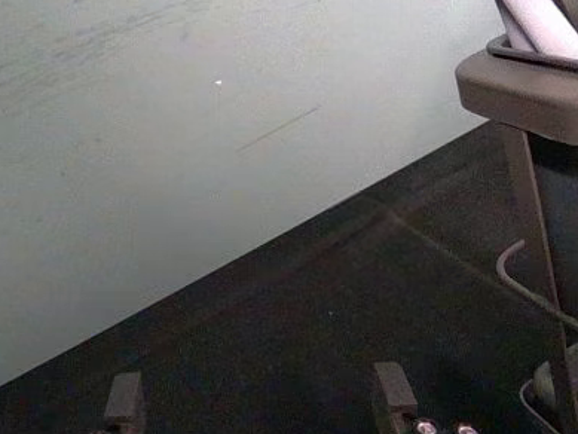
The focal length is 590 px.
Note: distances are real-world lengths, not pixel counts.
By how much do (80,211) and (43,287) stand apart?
104 millimetres

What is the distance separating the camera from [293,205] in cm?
79.4

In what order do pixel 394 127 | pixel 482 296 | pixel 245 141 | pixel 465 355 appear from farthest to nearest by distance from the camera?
pixel 394 127 → pixel 245 141 → pixel 482 296 → pixel 465 355

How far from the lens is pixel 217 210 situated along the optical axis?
2.459ft

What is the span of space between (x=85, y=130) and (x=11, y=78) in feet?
0.319

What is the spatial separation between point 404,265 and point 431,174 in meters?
0.107

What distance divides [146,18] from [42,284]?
13.31 inches

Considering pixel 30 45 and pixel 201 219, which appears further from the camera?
pixel 201 219

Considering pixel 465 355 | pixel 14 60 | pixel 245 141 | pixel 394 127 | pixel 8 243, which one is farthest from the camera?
pixel 394 127

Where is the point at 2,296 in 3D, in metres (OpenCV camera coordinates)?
(-0.338, 0.094, 0.673)

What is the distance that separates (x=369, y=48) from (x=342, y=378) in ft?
1.665

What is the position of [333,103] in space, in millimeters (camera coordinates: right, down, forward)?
(57, -148, 761)

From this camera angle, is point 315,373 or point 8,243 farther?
point 8,243

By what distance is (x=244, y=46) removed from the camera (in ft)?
2.242

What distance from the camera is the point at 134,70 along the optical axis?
25.22 inches

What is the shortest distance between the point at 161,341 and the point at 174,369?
0.102 feet

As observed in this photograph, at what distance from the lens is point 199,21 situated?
2.134ft

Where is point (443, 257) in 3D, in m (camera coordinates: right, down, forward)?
(0.105, 0.027, 0.415)

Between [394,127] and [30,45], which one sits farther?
[394,127]

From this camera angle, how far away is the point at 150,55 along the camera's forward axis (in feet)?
2.105

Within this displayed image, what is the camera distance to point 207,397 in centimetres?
37.2

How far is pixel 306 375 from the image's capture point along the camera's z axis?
1.200ft

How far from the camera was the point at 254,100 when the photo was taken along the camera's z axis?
71.4cm
